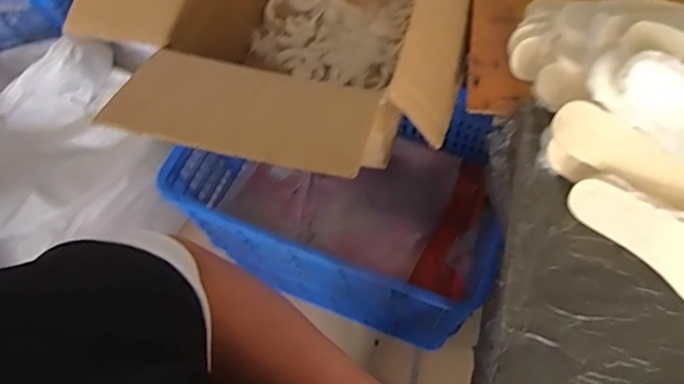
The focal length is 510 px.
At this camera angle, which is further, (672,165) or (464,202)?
(464,202)

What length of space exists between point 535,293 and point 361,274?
36.7 cm

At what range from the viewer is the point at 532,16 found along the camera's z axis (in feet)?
2.42

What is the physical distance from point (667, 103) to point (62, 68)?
1170mm

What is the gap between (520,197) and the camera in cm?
65.3

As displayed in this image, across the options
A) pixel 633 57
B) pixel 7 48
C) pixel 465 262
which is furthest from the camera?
pixel 7 48

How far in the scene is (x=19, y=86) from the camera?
118.1 centimetres

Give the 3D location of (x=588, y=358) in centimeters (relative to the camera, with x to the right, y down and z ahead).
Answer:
(28.7, 19.3, 58.1)

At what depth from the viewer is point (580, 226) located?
2.090ft

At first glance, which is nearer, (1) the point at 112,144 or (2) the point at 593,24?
(2) the point at 593,24

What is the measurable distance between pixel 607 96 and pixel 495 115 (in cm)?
18.6

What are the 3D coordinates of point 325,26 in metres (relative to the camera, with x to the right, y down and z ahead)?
(-0.028, -0.323, 0.987)

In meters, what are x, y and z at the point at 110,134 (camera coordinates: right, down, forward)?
(-0.534, -0.136, 1.249)

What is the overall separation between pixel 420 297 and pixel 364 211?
325mm

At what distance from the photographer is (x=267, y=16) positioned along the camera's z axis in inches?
39.84

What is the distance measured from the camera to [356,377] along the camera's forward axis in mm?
397

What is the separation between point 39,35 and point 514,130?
122.7cm

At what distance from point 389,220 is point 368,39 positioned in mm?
399

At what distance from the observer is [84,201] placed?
1173 mm

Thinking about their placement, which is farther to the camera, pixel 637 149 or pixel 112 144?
pixel 112 144

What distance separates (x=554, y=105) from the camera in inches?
25.24

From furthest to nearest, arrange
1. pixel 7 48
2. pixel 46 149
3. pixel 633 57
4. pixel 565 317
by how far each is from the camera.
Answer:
pixel 7 48, pixel 46 149, pixel 565 317, pixel 633 57

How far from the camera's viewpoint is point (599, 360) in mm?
581
